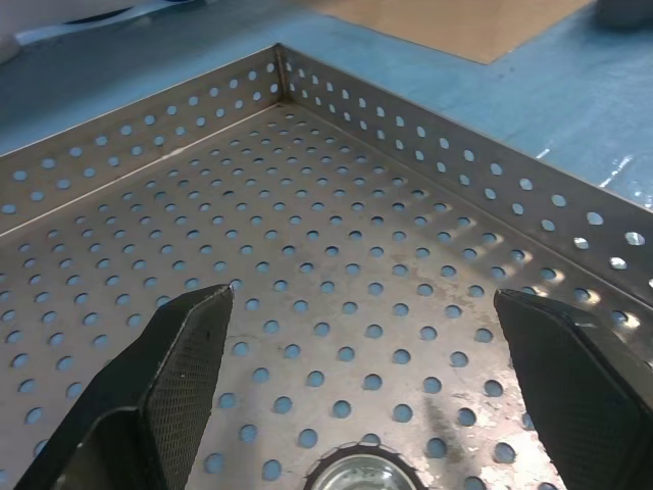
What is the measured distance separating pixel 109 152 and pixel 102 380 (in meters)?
0.227

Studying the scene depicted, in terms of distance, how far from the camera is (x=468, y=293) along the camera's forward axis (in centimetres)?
18.1

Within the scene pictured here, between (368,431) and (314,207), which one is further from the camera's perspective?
(314,207)

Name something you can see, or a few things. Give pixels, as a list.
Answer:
- roller (359,476)

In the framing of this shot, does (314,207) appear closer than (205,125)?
Yes

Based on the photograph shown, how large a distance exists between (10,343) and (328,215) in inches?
6.48

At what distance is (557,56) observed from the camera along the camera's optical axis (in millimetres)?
328

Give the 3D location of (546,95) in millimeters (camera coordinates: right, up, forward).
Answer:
(155, 111, 288)

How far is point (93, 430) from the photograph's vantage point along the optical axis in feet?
0.181

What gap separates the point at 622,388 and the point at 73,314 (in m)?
0.214

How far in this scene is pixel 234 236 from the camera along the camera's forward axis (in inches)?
8.73

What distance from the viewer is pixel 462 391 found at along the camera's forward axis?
0.496 feet

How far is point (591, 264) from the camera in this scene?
170mm

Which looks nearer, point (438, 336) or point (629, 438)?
point (629, 438)

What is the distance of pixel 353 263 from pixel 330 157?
9.0 cm

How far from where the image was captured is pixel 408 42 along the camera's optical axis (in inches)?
14.66

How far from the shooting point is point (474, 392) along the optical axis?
15.1cm

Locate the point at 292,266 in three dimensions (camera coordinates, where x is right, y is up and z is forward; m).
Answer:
(-0.019, -0.009, 0.202)
